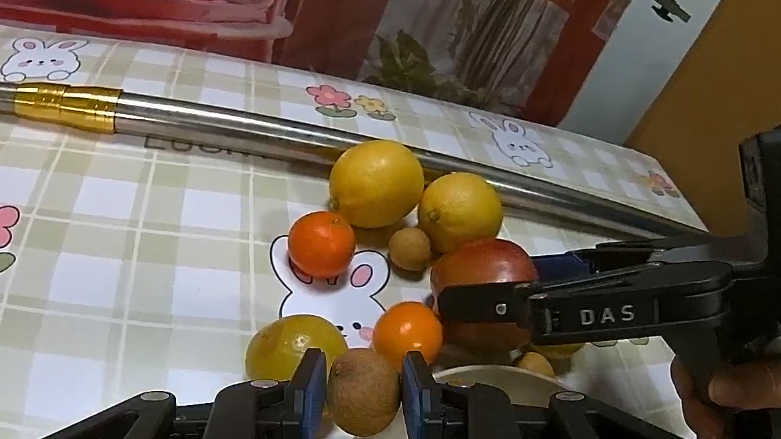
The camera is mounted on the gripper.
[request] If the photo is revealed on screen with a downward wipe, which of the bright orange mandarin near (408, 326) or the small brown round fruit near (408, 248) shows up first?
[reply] the small brown round fruit
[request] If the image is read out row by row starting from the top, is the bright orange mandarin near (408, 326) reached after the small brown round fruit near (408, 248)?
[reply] yes
